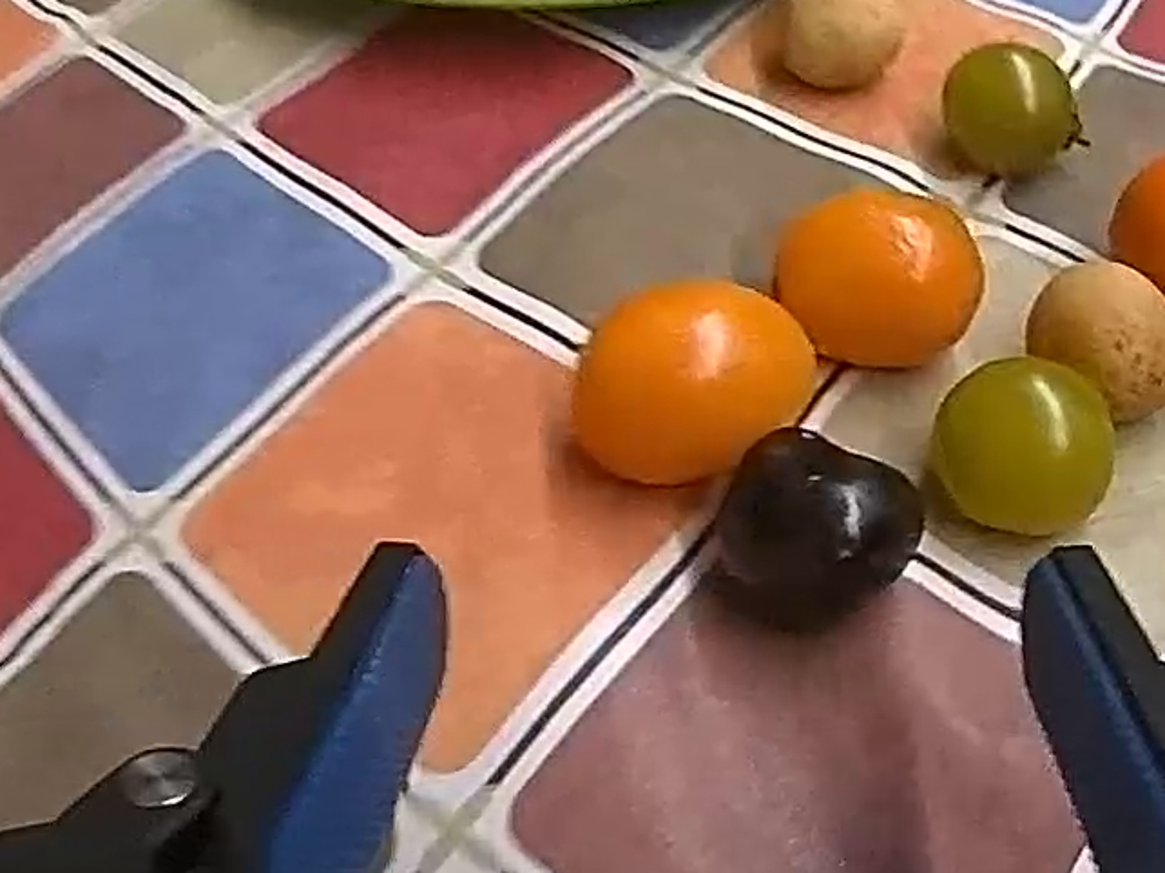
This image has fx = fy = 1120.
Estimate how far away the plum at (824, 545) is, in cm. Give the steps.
True size: about 2.7 cm
Opposite edges: (721, 499), (898, 579)
Size in the image = sqrt((898 - 721)^2 + (579 - 499)^2) = 194 px
Depth = focal length * true size / size in the image = 1120 * 2.7 / 194 = 15.6 cm
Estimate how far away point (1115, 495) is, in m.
0.174
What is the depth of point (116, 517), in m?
0.166
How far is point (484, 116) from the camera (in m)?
0.240
